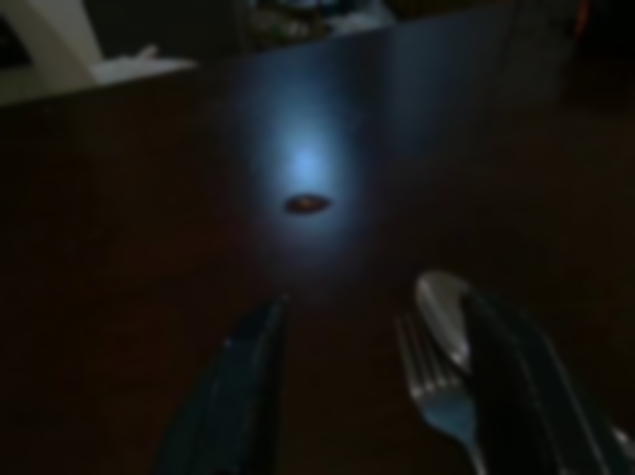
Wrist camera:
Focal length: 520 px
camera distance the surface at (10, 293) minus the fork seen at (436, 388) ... 0.08m.
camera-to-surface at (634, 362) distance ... 0.23m.
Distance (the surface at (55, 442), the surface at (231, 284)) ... 0.11m.
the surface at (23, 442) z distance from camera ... 0.23m.
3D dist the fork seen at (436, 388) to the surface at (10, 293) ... 0.24m.
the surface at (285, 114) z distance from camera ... 0.45m.
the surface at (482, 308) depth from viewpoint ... 0.10m.
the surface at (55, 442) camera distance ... 0.22m.
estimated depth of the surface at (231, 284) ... 0.29m.
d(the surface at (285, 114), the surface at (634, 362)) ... 0.33m.
